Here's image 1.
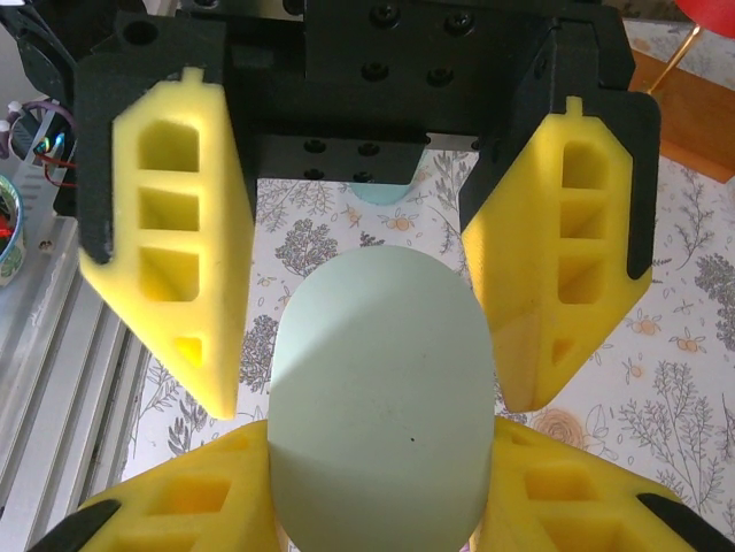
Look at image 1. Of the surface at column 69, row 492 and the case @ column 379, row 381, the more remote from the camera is the surface at column 69, row 492.
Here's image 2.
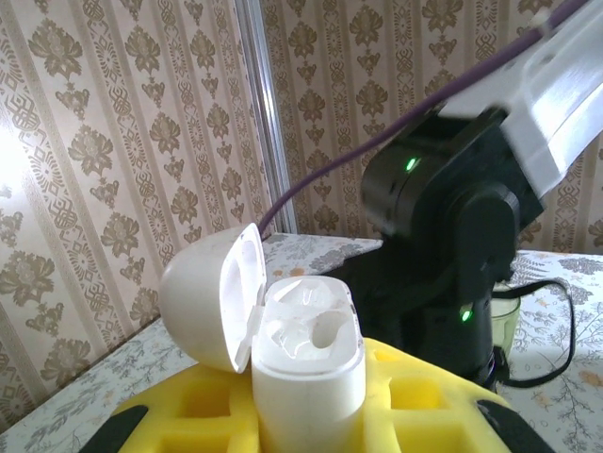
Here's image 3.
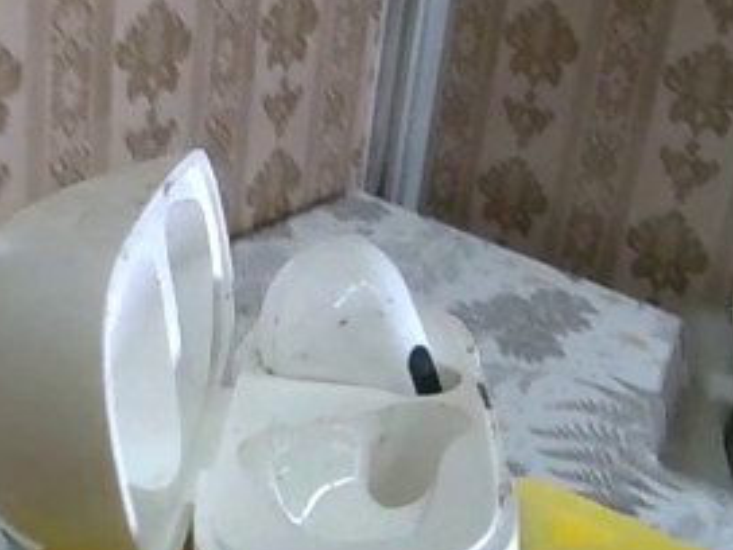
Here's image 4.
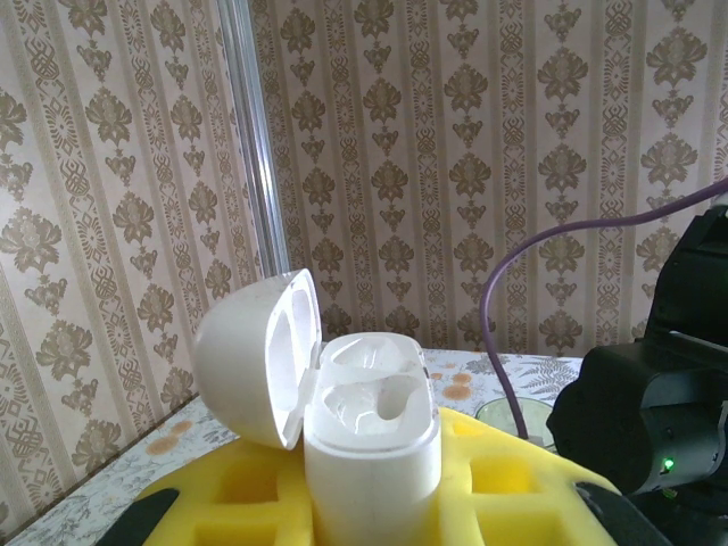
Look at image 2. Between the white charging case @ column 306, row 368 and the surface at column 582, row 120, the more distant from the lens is the surface at column 582, row 120.
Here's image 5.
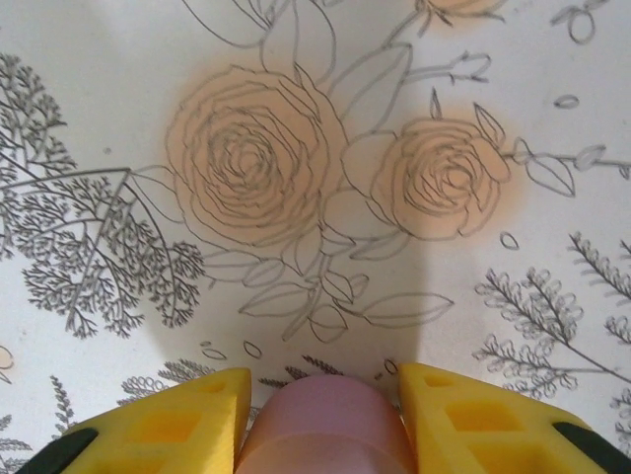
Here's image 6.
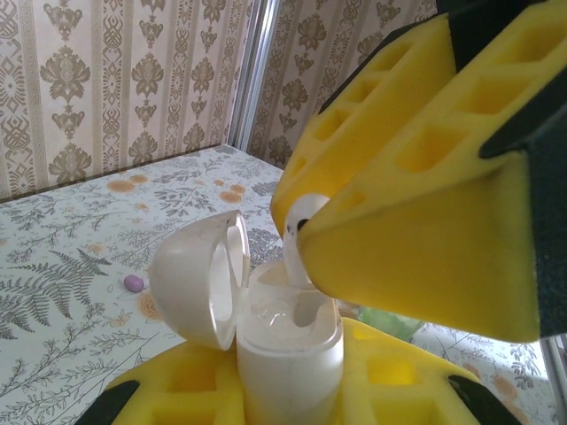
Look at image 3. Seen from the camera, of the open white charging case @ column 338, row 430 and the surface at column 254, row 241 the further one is the surface at column 254, row 241.
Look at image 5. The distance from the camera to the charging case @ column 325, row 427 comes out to 75 mm.
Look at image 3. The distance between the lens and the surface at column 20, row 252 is 71 mm.
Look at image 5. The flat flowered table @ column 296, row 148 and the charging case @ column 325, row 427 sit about 57 mm from each other.
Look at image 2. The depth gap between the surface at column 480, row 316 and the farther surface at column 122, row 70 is 377 mm.
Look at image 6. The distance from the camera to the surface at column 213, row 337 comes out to 61 mm.
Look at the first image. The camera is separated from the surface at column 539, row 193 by 92 mm.
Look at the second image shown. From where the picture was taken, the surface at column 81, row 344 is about 535 mm away.
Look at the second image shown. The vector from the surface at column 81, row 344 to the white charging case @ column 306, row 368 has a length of 599 mm.
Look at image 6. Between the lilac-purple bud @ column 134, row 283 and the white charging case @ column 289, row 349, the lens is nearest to the white charging case.
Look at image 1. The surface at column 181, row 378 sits 85 mm from the camera.
